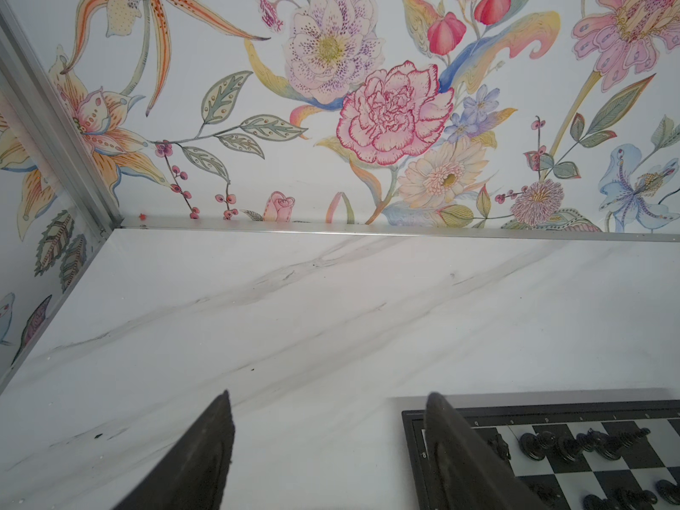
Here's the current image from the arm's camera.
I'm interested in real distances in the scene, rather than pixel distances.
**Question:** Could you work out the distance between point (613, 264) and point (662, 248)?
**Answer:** That's roughly 12.7 centimetres.

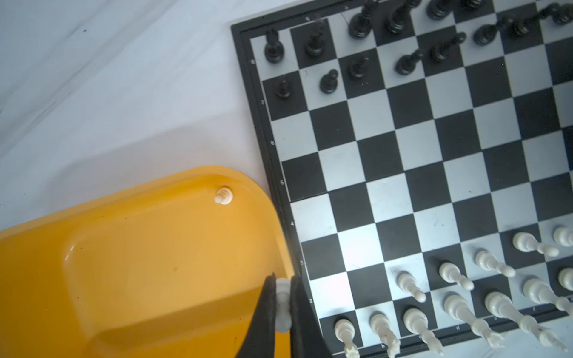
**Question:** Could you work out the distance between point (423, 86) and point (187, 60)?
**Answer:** That's roughly 22.8 centimetres.

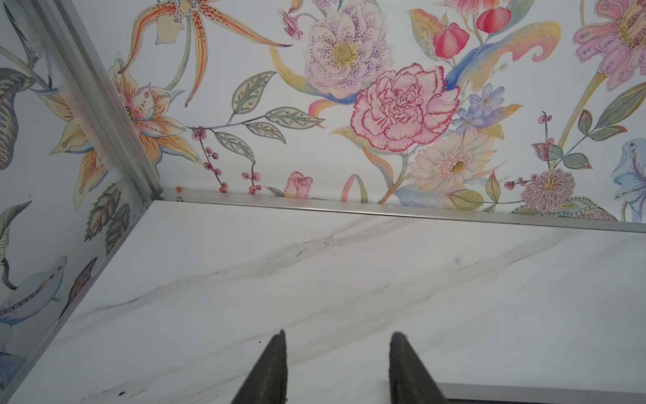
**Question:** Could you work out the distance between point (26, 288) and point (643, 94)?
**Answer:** That's roughly 86.1 centimetres.

